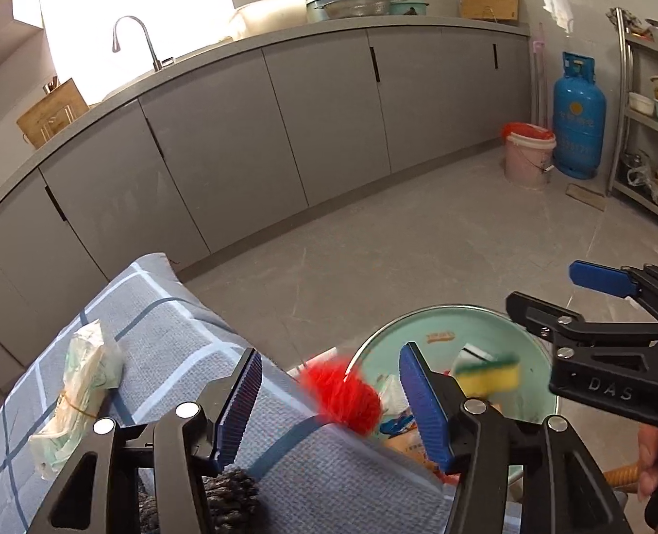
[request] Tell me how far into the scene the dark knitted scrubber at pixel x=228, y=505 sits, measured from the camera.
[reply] Approx. 10cm.
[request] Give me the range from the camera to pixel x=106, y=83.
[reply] Approx. 91cm.
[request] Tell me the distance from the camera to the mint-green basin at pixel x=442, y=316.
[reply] Approx. 33cm.
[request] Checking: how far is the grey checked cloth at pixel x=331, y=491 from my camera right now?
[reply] Approx. 12cm.
